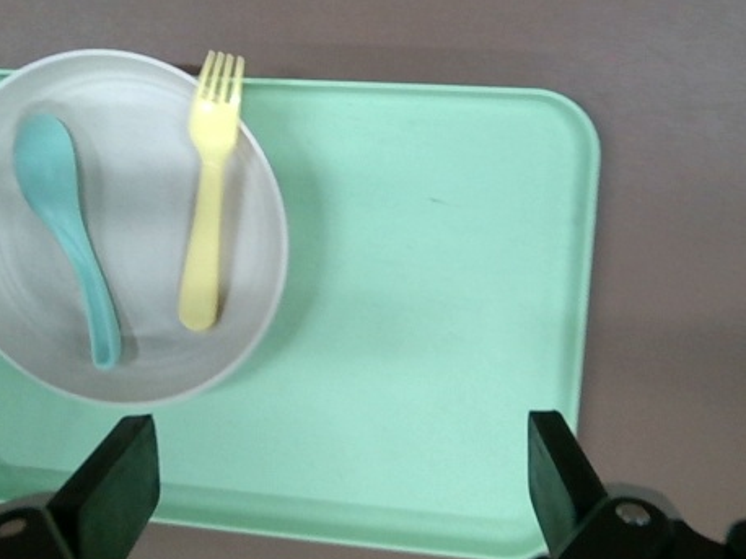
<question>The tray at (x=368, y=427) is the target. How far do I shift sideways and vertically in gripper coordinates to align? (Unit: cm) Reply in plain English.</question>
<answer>In the gripper frame, pointing the fingers straight at the tray at (x=368, y=427) calls for a shift of 0.3 cm to the right and 9.8 cm down.</answer>
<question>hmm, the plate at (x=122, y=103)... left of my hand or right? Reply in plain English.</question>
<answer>With the gripper as reference, the plate at (x=122, y=103) sits to the left.</answer>
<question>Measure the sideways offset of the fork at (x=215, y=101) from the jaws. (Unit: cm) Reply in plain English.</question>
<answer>Lining my fingers up with the fork at (x=215, y=101) takes a sideways move of 7.4 cm to the left.</answer>
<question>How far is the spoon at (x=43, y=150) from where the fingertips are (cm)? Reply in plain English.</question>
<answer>The separation between the fingertips and the spoon at (x=43, y=150) measures 27.0 cm.</answer>
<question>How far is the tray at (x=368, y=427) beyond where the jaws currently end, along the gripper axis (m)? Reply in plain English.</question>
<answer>Counting only the direction the gripper points, the tray at (x=368, y=427) is ahead of the jaw tips by 0.190 m.</answer>
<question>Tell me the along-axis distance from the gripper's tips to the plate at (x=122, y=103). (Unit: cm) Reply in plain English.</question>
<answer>The approach depth from the fingertips to the plate at (x=122, y=103) is about 19.4 cm.</answer>
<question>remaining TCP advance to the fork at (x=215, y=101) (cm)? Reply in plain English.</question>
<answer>Measured along the approach axis, the fingertips are short of the fork at (x=215, y=101) by 17.1 cm.</answer>
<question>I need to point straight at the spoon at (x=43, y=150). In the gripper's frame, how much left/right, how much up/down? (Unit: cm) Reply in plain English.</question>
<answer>The in-plane displacement from the gripper axis to the spoon at (x=43, y=150) amounts to 17.7 cm to the left and 6.2 cm up.</answer>
